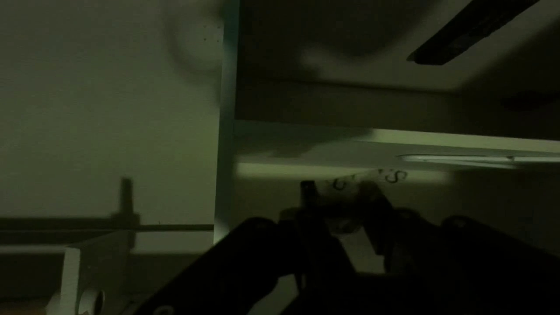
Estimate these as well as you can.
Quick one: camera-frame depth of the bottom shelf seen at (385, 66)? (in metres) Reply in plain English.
The distance from the camera to the bottom shelf seen at (385, 66) is 0.598 metres.
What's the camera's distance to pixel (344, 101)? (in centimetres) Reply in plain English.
In camera coordinates, pixel (344, 101) has a depth of 70.7 centimetres.
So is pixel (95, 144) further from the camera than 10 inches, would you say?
Yes
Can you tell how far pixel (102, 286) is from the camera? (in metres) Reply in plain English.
The estimated depth of pixel (102, 286) from the camera is 0.475 metres.
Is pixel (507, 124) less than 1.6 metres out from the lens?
Yes
